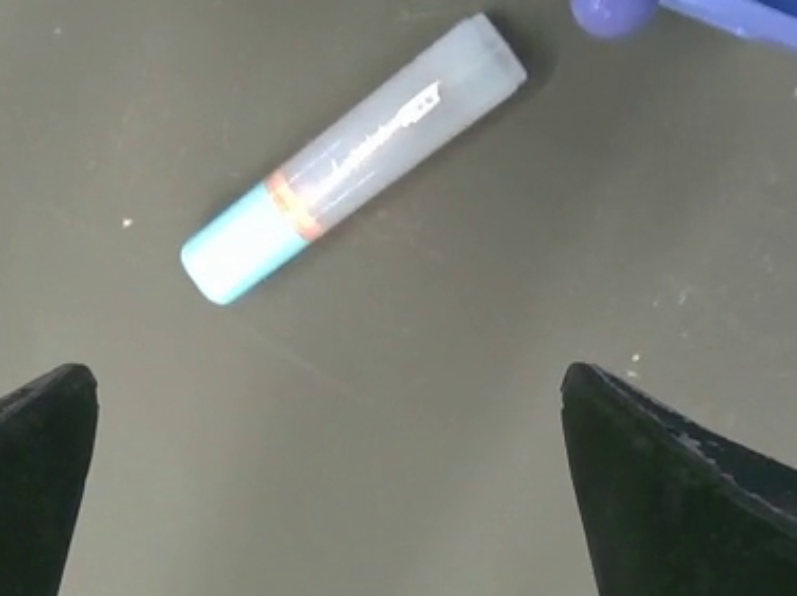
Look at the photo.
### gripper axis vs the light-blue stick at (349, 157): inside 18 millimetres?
no

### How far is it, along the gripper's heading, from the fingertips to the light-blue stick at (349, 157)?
about 3.7 inches

